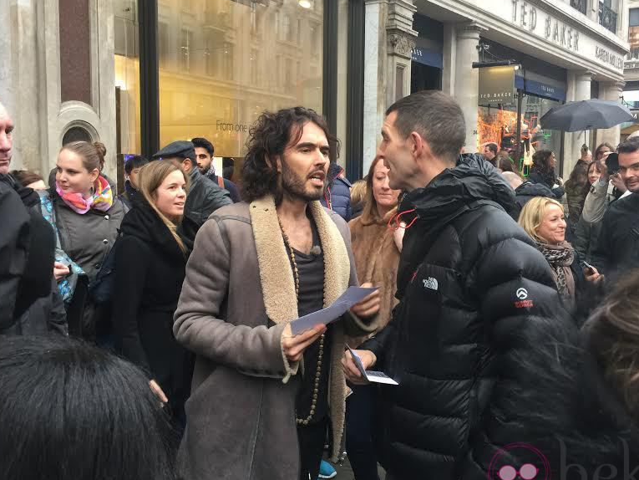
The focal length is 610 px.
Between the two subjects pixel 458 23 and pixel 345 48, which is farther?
pixel 458 23

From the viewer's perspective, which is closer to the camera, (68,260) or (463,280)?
(463,280)

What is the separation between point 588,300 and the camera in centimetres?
107

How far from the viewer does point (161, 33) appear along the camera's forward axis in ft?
23.7

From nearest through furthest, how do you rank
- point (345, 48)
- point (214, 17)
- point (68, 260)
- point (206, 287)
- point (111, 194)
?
point (206, 287)
point (68, 260)
point (111, 194)
point (214, 17)
point (345, 48)

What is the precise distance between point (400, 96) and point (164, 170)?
8.01 m

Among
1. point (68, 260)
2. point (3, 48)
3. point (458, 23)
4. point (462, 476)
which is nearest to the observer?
point (462, 476)

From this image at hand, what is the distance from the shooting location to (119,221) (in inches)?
166

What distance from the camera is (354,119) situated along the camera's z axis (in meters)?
10.7

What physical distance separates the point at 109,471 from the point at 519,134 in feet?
61.2

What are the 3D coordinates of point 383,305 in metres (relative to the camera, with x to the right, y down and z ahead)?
(0.36, 0.36, 3.42)

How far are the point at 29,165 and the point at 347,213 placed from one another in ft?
9.19

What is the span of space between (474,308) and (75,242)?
2854 mm

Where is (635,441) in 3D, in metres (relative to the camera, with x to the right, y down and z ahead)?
(0.43, 0.27, 0.83)

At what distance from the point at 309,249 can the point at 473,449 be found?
0.99 m

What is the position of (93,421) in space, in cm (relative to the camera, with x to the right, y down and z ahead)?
(-33, 26, 90)

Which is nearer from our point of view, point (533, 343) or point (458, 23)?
point (533, 343)

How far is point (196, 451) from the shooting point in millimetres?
2289

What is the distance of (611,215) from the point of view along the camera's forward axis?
4691 mm

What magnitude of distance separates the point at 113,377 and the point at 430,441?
1.30 m

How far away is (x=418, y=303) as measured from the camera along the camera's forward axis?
6.70ft

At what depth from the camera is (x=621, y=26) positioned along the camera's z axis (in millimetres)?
24339

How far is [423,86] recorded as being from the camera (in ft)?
46.2
